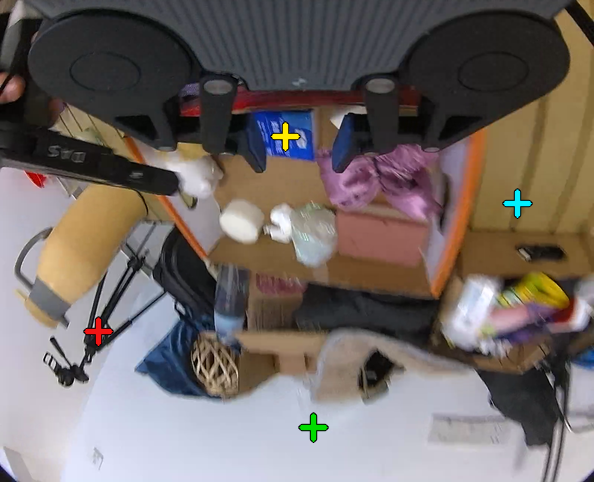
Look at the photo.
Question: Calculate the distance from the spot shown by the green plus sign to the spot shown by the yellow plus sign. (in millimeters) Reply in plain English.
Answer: The distance separating the spot shown by the green plus sign and the spot shown by the yellow plus sign is roughly 784 mm.

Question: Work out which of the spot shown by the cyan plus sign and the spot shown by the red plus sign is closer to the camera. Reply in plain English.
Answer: When the spot shown by the cyan plus sign and the spot shown by the red plus sign are compared by distance to the camera, the closer is the spot shown by the cyan plus sign.

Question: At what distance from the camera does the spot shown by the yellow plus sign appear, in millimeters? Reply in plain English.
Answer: The z-distance from the camera to the spot shown by the yellow plus sign is 239 mm.

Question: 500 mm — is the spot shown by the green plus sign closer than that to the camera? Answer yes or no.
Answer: No

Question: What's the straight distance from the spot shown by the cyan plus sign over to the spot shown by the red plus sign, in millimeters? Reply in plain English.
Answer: A string stretched from the spot shown by the cyan plus sign to the spot shown by the red plus sign would measure 1170 mm.

